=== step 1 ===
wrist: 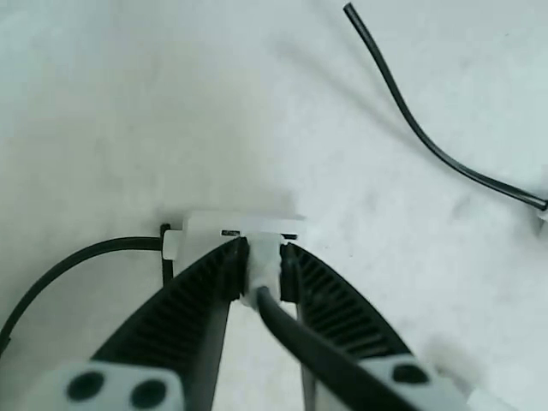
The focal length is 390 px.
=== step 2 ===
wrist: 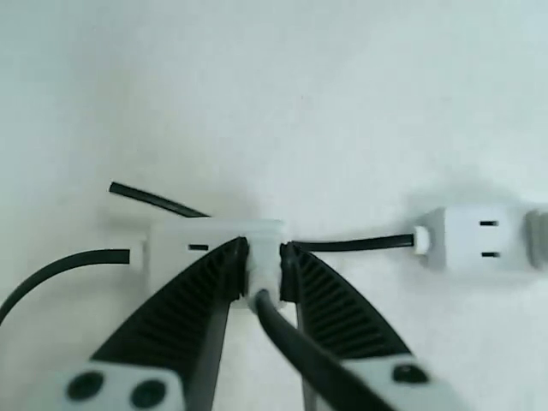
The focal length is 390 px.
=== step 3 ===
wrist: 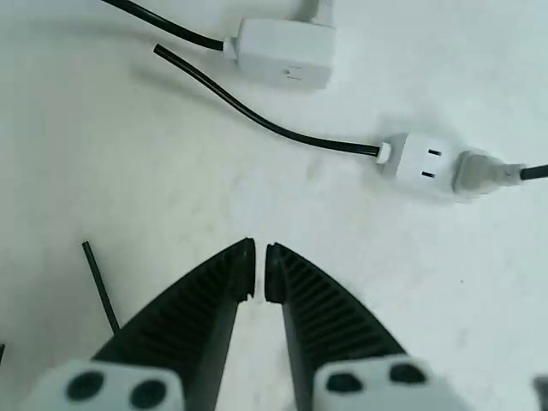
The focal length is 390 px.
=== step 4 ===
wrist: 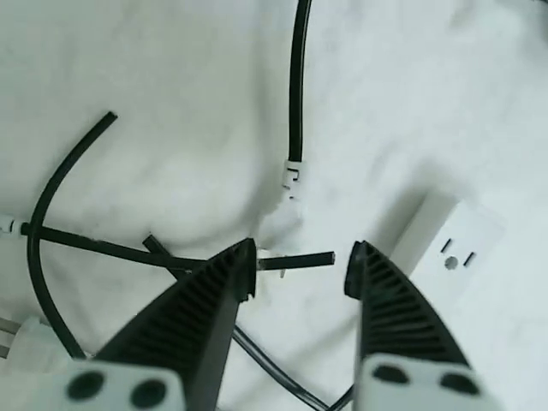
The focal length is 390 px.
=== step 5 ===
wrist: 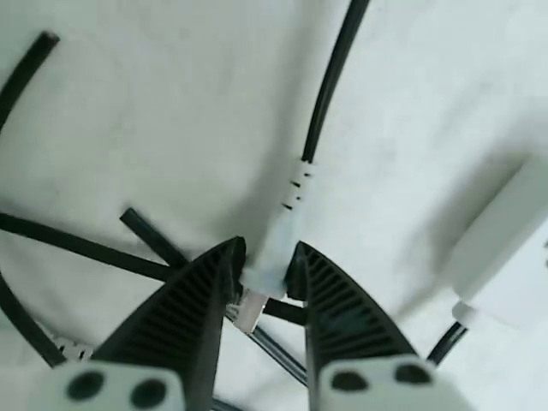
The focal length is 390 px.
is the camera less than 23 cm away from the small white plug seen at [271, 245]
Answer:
Yes.
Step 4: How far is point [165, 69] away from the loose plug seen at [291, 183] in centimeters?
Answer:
About 7.0 cm.
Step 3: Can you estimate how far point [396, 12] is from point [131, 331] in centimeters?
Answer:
About 21.1 cm.
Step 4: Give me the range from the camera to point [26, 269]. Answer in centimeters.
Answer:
About 16.9 cm.
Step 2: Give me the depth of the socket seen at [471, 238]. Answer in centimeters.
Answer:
About 15.3 cm.
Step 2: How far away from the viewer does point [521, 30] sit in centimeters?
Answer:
About 18.5 cm.
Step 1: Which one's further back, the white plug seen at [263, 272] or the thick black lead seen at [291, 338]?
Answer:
The white plug.
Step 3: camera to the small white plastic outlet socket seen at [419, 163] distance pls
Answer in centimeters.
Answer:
About 20.2 cm.
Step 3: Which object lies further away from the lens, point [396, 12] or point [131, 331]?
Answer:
Point [396, 12].
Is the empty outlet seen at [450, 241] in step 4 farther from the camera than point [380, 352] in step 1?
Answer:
Yes.
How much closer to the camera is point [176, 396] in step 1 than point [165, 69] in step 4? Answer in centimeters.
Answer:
8.9 cm.
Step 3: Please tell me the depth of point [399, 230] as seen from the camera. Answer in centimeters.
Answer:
About 22.5 cm.
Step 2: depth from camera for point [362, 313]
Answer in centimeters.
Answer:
About 9.7 cm.
